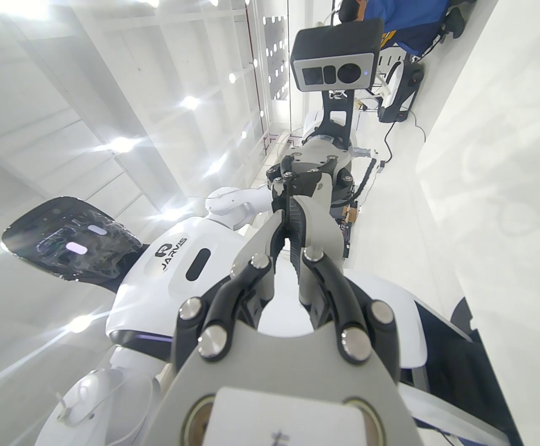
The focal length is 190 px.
[request] What's the distance from my viewpoint to pixel x=152, y=402?
[reply] Roughly 0.34 meters
[request] Compared with pixel x=153, y=171, is pixel x=86, y=124 closer to the camera?
[reply] Yep
[request] In terms of distance from the camera, by what margin does pixel x=140, y=85 exceed pixel x=253, y=335?
[reply] Roughly 3.45 meters
